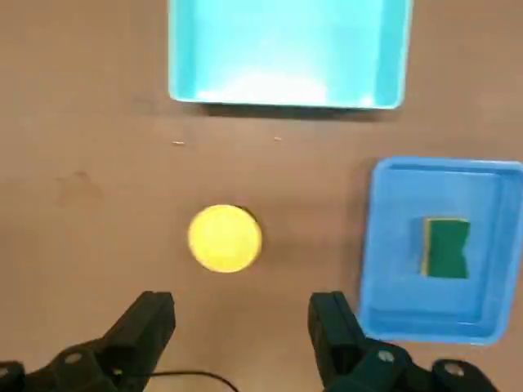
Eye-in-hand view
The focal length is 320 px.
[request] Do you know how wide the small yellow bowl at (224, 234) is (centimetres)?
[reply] 12.6cm wide.
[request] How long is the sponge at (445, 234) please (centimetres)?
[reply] Approximately 10.6cm.
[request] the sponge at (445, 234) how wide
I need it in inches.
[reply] roughly 2.5in
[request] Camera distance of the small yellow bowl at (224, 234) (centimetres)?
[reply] That's 55.0cm.
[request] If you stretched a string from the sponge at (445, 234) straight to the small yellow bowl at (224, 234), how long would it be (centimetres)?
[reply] approx 38.1cm
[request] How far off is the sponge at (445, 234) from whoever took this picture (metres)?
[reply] I'd say 0.540m.
